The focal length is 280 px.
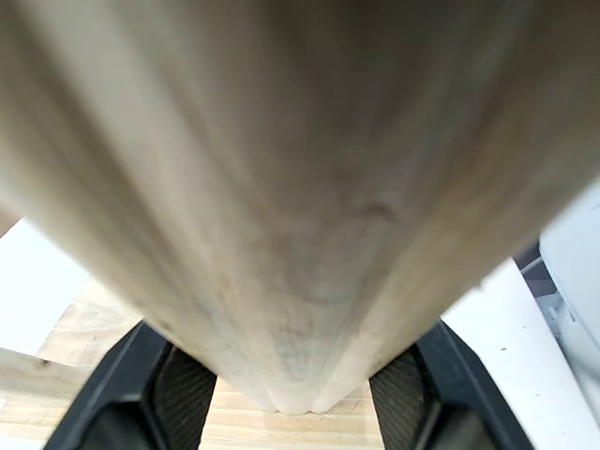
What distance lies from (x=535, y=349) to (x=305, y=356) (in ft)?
0.67

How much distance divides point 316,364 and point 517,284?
0.23 m

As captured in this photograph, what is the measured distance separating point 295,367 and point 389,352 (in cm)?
2.2

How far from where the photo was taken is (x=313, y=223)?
0.134 ft

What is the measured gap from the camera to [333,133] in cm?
3.6

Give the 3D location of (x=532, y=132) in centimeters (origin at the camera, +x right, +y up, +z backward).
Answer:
(2.9, 1.4, -3.5)

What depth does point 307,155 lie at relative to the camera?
3.7 centimetres

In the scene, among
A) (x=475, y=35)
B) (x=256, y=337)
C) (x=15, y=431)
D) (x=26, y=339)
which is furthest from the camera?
(x=26, y=339)

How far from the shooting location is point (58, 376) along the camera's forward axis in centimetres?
17.6

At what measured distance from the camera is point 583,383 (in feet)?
0.56

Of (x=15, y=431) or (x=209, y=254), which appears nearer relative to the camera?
(x=209, y=254)

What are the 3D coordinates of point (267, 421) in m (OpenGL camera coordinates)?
(-0.018, -0.096, -0.157)

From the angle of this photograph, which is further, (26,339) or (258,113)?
(26,339)

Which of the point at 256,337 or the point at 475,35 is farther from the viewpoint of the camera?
the point at 256,337

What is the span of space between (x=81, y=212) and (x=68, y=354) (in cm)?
25.3

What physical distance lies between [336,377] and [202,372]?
0.117 feet

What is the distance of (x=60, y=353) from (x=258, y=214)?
27.1cm

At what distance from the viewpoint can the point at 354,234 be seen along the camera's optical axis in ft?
0.13

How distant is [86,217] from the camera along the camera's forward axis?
1.48 inches

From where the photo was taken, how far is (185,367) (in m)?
0.07

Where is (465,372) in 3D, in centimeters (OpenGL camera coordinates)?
(3.5, -2.7, -6.1)

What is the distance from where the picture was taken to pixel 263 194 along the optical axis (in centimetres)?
3.8

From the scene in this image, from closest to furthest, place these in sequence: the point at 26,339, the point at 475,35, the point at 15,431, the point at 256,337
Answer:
the point at 475,35 → the point at 256,337 → the point at 15,431 → the point at 26,339
